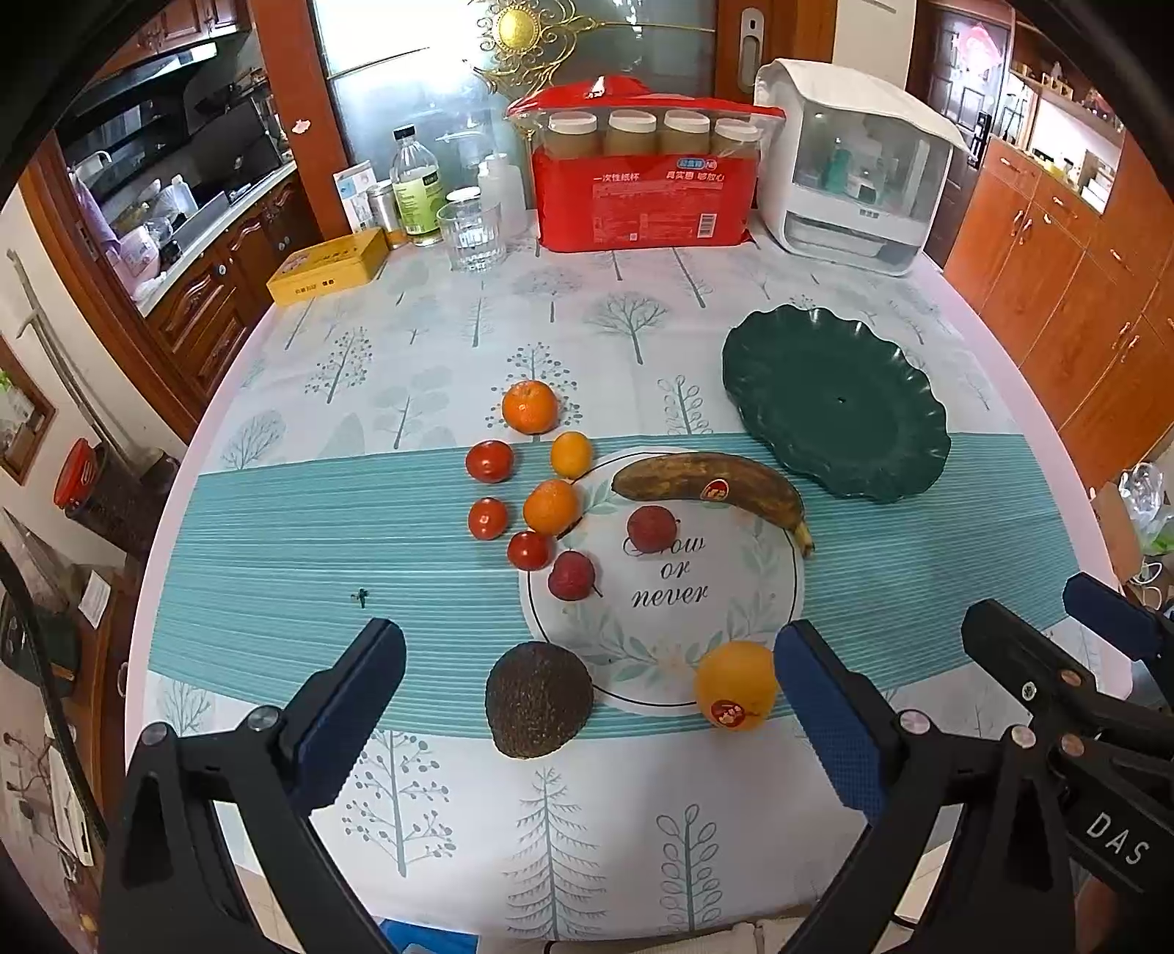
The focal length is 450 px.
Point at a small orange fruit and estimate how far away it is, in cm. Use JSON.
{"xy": [552, 505], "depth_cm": 30.3}
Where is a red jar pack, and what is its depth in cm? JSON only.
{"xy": [633, 166], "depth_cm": 41.9}
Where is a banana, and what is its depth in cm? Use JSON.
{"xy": [739, 481], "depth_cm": 30.9}
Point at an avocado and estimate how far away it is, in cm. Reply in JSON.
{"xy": [540, 693], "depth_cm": 21.9}
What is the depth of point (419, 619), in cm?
29.7
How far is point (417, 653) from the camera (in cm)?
28.4
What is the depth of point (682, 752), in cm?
24.4
